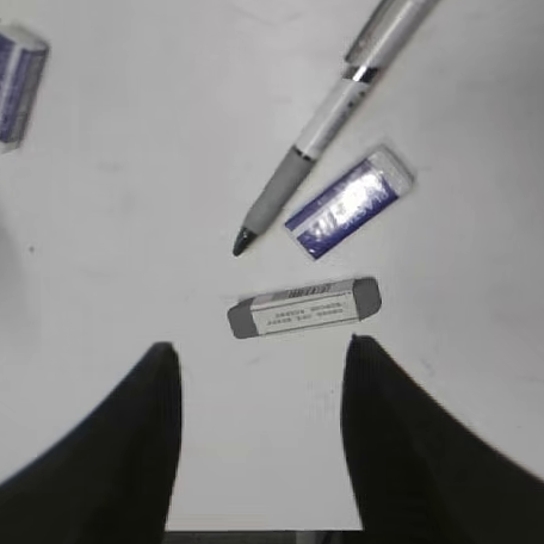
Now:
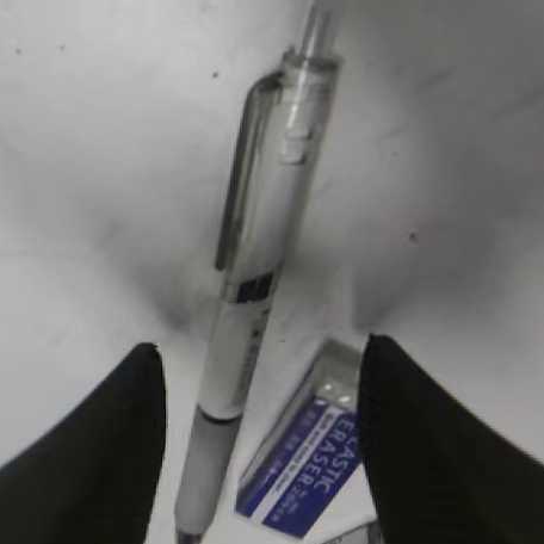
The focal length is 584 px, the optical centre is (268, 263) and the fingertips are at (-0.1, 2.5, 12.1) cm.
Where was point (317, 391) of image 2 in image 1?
[368, 157]
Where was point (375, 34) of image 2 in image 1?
out of view
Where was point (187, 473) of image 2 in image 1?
[269, 187]
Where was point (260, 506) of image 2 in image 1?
[301, 225]
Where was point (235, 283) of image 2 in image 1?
[354, 67]
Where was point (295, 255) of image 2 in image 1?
[392, 70]
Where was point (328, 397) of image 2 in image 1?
[372, 163]
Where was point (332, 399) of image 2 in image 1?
[374, 164]
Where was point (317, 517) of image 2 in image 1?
[333, 246]
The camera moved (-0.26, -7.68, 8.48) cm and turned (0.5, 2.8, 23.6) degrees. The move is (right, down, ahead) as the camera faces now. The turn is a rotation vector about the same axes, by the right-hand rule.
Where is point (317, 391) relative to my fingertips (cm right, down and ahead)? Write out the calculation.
Match in image 1: (368, 157)
Lens distortion: small
Without the rotation = (368, 157) rotated by (-0.5, -2.8, -23.6) degrees = (290, 137)
Parallax in y = 137 - 391 = -254 px
Pixels from centre = 137 - 263 = -126 px
Depth = (focal length · move down - pixels from centre · move ahead) / parallax = (584 · (-7.68) - (-126) · 8.48) / (-254) = (-4485.12 - (-1068.48)) / (-254) = -3416.64 / (-254) = 13.5 cm
Right of the camera = (x - centre x) · depth / focal length = (317 - 268) · 13.5 / 584 = 1.1 cm
Down from the camera = (y - centre y) · depth / focal length = (391 - 263) · 13.5 / 584 = 3.0 cm
Offset = (right, down, depth) - fingertips = (1.1, 3.0, 13.5) - (-0.1, 2.5, 12.1) = (1.2, 0.5, 1.4) cm
Between the fingers? maybe
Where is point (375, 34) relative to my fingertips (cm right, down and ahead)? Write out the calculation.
Match in image 1: out of view, so can't triangulate
Depth by eye ≈ 11.0 cm
Right of the camera = (x - centre x) · depth / focal length = (375 - 268) · 11.0 / 584 = 2.0 cm
Down from the camera = (y - centre y) · depth / focal length = (34 - 263) · 11.0 / 584 = -4.3 cm
Offset = (right, down, depth) - fingertips = (2.0, -4.3, 11.0) - (-0.1, 2.5, 12.1) = (2.1, -6.8, -1.1) cm
Between the fingers? no
